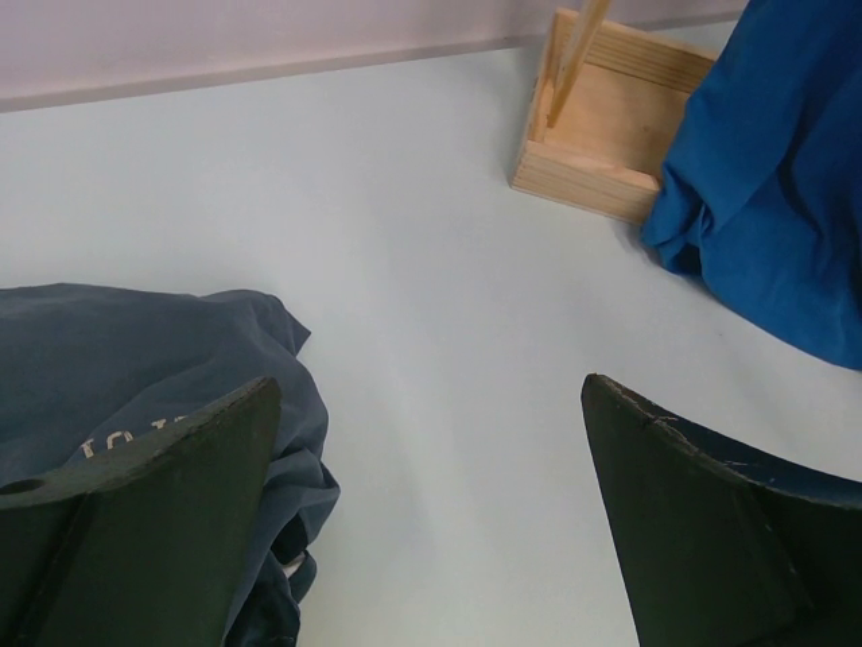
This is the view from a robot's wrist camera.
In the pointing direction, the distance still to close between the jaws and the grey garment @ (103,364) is 4 inches.
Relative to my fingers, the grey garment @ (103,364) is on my left.
